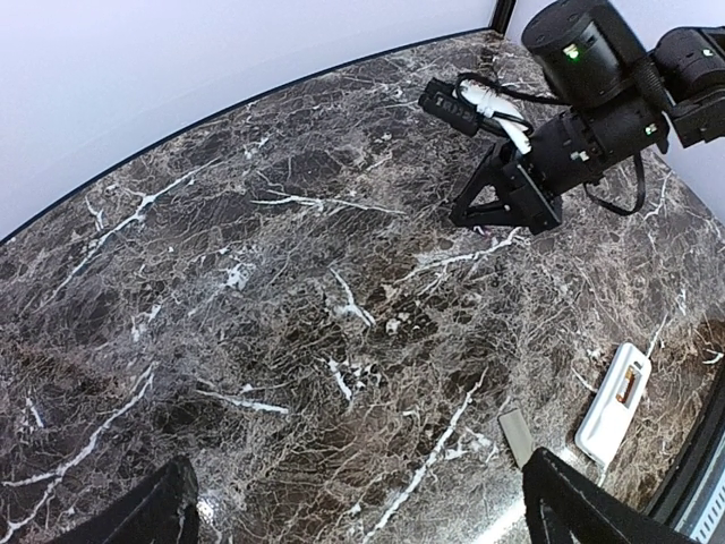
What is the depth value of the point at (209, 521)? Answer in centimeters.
approx. 26.4 centimeters
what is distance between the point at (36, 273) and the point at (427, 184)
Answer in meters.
approx. 0.487 meters
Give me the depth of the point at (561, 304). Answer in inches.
approx. 15.0 inches
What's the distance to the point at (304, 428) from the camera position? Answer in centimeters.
approx. 31.0 centimeters
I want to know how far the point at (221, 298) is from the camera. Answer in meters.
approx. 0.362 meters
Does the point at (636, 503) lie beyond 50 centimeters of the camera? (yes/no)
no
